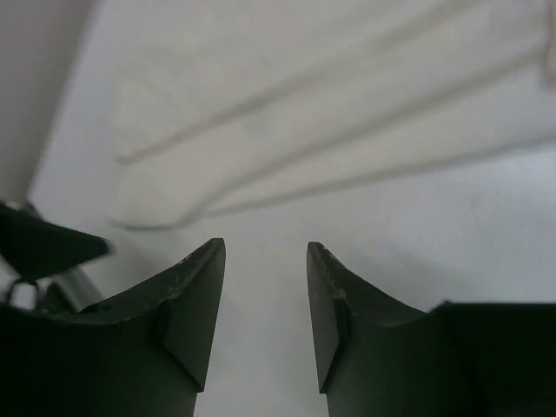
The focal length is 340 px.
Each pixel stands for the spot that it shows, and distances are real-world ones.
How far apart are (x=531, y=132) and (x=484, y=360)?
218 mm

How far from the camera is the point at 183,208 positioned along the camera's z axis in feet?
1.144

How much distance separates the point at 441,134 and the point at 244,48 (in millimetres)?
197

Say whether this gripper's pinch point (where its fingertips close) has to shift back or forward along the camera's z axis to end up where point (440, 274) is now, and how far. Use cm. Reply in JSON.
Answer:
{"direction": "forward", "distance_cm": 6.9}

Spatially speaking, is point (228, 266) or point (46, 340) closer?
point (46, 340)

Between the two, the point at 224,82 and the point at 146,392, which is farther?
the point at 224,82

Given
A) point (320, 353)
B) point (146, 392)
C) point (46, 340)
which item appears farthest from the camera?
point (320, 353)

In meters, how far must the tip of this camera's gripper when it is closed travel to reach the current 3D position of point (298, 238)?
0.128

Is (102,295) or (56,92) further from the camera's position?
(56,92)

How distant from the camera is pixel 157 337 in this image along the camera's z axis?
0.076 m

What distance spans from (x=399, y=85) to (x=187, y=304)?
214 millimetres

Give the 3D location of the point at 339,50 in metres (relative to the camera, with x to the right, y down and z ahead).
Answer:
(0.048, -0.128, 0.266)

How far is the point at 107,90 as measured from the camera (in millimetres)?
438

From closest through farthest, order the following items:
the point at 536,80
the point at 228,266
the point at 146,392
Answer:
the point at 146,392
the point at 536,80
the point at 228,266

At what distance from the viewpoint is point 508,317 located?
3.5 cm

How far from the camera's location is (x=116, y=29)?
1.421 feet

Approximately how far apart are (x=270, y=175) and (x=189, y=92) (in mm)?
141

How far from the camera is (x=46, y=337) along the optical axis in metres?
0.044

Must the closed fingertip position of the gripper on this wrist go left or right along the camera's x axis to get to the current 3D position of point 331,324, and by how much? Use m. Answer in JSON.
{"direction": "right", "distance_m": 0.021}

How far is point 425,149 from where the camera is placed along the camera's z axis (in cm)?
22.7

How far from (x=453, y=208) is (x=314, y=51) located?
0.543 feet

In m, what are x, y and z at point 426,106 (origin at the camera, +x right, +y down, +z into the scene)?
(0.100, -0.073, 0.228)

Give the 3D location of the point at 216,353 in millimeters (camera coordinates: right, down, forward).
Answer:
(-57, 130, 315)

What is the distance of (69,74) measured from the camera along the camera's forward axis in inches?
20.61

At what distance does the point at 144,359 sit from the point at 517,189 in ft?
0.713

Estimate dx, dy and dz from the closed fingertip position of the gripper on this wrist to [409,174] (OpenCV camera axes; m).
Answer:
(0.096, -0.044, 0.083)

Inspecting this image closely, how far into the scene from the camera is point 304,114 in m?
0.279
